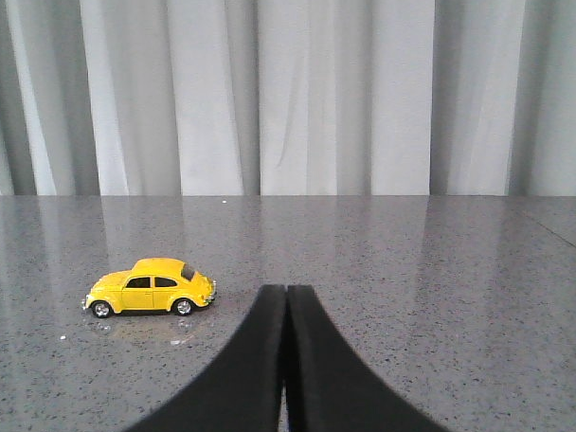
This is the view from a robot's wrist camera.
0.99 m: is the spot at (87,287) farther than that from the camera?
no
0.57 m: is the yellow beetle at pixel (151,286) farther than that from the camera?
no
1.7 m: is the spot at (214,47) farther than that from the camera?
no
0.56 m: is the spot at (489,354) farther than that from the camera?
no
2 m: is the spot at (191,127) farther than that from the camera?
no
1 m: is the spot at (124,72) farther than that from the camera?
no
